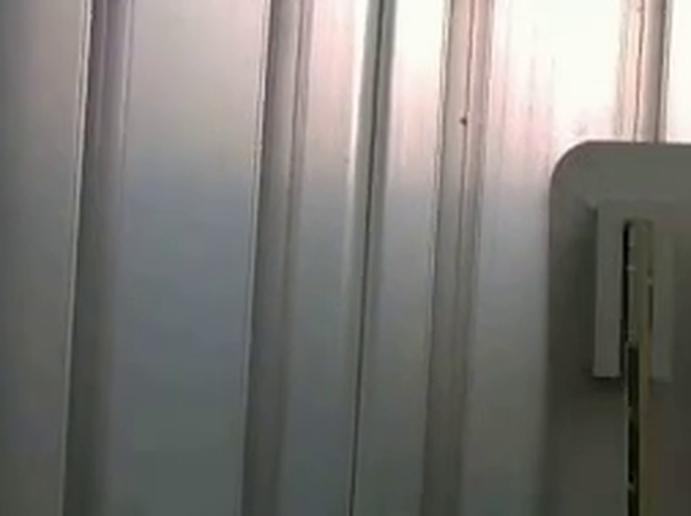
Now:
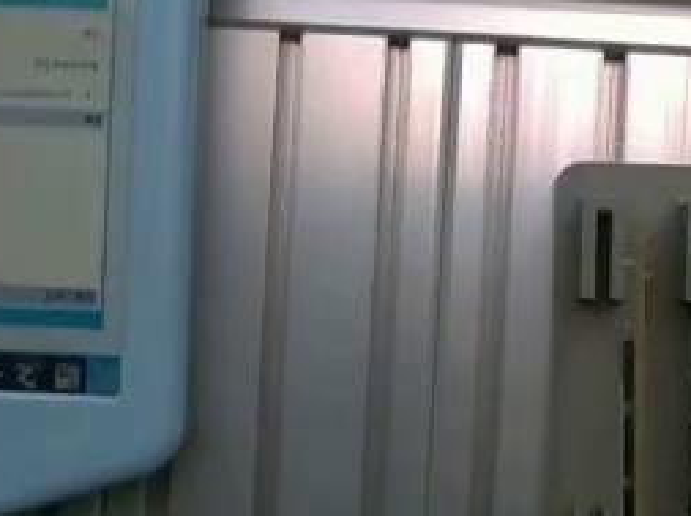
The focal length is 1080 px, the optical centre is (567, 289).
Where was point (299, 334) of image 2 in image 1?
[126, 427]
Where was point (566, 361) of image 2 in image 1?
[570, 473]
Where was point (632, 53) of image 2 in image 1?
out of view
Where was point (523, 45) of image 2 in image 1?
out of view
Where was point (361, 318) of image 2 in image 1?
[230, 400]
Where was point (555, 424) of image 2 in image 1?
out of view
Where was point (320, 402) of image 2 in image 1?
out of view
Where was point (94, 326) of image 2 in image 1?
out of view
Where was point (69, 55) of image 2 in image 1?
out of view
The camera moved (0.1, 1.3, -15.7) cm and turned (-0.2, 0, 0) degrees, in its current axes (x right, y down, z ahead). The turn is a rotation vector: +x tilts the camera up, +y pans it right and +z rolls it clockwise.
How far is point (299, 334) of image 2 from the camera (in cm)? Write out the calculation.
In image 1: (126, 427)
Lens distortion: small
With the camera's turn undone = (126, 427) rotated by (0.2, 0, 0) degrees = (126, 423)
Parallax in x = 126 - 299 = -173 px
Pixels from centre = 126 - 567 = -441 px
Depth = (focal length · move right - pixels from centre · move ahead) / parallax = (1080 · 0.1 - (-441) · (-15.7)) / (-173) = (108 - 6923.7) / (-173) = -6815.7 / (-173) = 39.4 cm
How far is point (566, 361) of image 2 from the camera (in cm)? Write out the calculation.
In image 1: (570, 473)
Lens distortion: small
With the camera's turn undone = (570, 473) rotated by (0.2, 0, 0) degrees = (570, 469)
Parallax in y = 469 - 361 = 108 px
Pixels from centre = 469 - 289 = 180 px
Depth = (focal length · move down - pixels from centre · move ahead) / parallax = (1080 · 1.3 - 180 · (-15.7)) / 108 = (1404 - (-2826)) / 108 = 4230 / 108 = 39.2 cm
